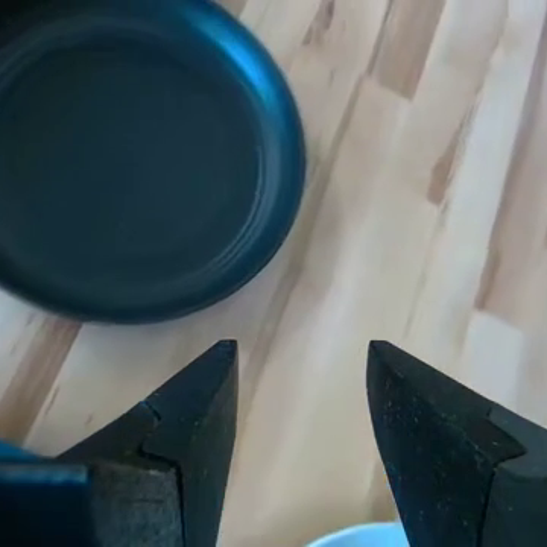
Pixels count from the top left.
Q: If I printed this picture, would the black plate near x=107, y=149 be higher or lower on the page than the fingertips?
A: Higher.
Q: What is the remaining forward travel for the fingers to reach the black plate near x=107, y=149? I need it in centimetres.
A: Approximately 17.8 centimetres.
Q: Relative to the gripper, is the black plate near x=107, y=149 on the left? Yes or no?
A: Yes.
